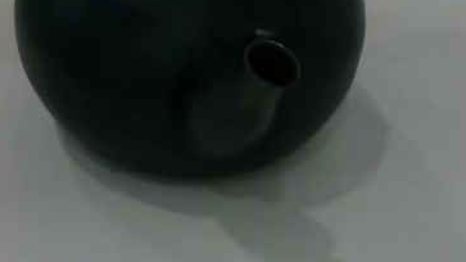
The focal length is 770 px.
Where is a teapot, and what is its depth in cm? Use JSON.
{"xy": [167, 39], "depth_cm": 24.2}
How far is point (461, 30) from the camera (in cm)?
40.0
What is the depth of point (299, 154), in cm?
31.8
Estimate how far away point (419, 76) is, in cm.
36.7
